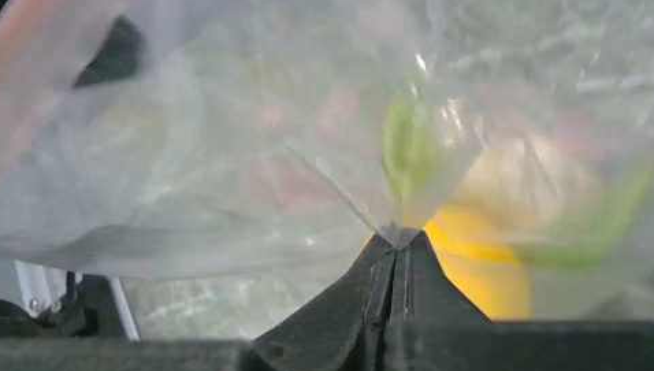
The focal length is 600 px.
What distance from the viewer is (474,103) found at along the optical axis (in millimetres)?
416

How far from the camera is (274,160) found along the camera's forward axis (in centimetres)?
47.0

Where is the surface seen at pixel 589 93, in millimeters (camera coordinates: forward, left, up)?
(376, -176, 62)

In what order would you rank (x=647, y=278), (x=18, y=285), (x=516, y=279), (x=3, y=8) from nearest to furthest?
(x=3, y=8) < (x=647, y=278) < (x=516, y=279) < (x=18, y=285)

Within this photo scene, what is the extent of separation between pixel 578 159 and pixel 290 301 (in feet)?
0.719

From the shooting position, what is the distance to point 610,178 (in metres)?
0.347

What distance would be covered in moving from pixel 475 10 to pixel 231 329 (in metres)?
0.299

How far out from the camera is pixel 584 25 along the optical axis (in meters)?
0.396

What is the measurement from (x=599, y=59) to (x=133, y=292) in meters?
0.395

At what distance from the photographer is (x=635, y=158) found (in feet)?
1.129

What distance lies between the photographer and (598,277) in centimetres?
33.0

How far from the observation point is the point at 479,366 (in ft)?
0.106

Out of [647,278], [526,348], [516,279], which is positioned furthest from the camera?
[516,279]

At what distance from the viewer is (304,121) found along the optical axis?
0.476m

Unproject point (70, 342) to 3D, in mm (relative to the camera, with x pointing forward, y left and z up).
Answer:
(37, 15, -9)

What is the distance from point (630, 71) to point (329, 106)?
0.742 ft

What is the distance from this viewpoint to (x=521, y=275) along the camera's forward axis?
13.81 inches

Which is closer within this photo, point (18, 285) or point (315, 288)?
point (315, 288)

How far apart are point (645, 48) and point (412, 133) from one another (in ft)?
0.562

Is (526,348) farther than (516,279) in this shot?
No

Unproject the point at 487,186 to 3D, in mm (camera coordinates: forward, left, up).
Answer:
(387, -108, -1)

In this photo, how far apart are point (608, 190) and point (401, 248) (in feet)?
0.889

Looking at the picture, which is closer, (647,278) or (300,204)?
(647,278)
